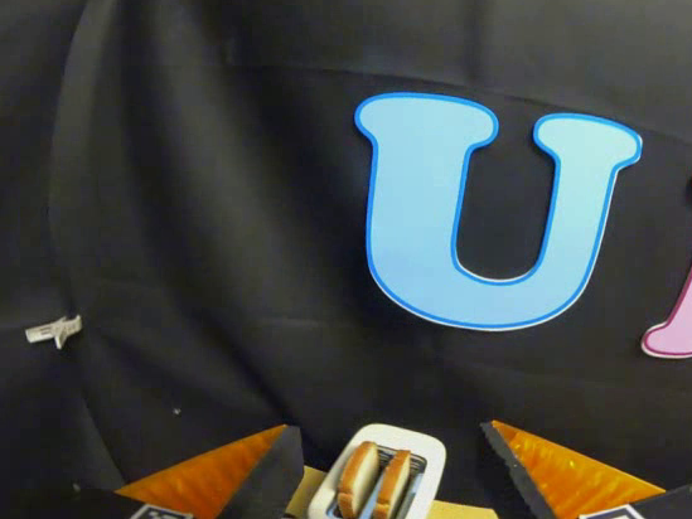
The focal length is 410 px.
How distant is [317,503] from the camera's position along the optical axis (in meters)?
0.39

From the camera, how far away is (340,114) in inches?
18.07

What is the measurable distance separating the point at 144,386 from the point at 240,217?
424mm

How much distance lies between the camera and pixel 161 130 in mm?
512

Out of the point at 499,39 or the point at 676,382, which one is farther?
the point at 676,382

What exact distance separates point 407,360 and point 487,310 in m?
0.14

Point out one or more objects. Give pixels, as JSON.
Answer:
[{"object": "white toaster", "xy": [378, 481]}]

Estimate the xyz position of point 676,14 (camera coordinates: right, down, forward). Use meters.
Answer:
(0.399, -0.348, 0.276)

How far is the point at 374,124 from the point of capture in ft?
1.48

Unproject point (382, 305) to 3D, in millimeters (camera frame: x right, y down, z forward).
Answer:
(47, 68, 520)

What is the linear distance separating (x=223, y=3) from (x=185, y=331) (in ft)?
1.87

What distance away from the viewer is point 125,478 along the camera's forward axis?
0.66 metres

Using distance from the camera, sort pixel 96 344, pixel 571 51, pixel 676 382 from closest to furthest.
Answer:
pixel 571 51, pixel 676 382, pixel 96 344

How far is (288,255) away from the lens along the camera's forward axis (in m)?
0.53

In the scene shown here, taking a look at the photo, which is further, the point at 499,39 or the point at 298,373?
the point at 298,373

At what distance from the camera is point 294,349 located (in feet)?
1.84

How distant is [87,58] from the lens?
0.48 m

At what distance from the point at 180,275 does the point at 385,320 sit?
31.1 cm
